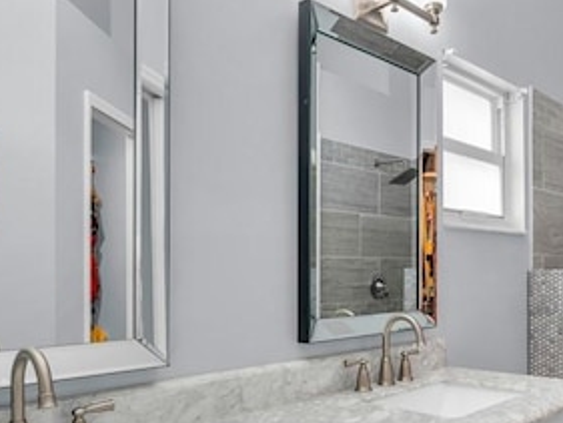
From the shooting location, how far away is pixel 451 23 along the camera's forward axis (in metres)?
2.29

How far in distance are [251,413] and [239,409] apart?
31mm

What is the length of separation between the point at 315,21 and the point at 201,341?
0.91 metres

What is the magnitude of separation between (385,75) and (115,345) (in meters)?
1.21

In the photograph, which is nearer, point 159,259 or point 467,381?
point 159,259

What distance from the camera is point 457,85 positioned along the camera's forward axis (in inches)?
96.8

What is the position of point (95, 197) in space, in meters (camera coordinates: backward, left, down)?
(-1.27, 0.37, -0.02)

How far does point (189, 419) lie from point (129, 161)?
0.57 metres

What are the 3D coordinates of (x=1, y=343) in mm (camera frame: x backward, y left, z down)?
(-1114, 494, 240)

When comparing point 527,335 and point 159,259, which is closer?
point 159,259

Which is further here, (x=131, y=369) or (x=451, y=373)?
(x=451, y=373)

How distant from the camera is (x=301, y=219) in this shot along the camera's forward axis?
1.66m

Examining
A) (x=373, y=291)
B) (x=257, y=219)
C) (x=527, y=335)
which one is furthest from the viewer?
(x=527, y=335)

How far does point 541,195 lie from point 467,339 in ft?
2.71

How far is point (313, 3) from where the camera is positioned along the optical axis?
170 centimetres

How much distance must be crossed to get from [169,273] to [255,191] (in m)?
0.33

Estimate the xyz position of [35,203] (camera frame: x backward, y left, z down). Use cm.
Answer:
(-118, 45, -1)

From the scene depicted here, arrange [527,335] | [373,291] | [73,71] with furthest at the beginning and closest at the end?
[527,335], [373,291], [73,71]

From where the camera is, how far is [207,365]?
1.41 metres

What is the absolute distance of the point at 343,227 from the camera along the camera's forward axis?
1760 mm

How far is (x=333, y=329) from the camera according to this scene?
66.6 inches

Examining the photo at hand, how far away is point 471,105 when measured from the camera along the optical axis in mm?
2574

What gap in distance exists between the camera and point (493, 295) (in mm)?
2342
